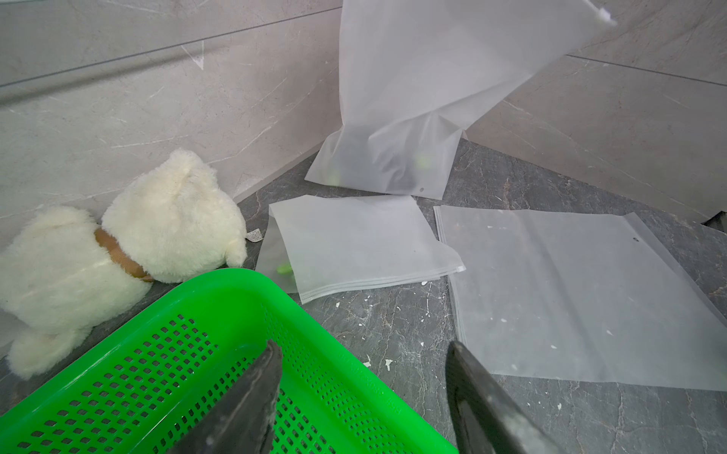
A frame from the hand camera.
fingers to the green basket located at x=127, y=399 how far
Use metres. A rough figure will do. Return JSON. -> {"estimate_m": 0.26}
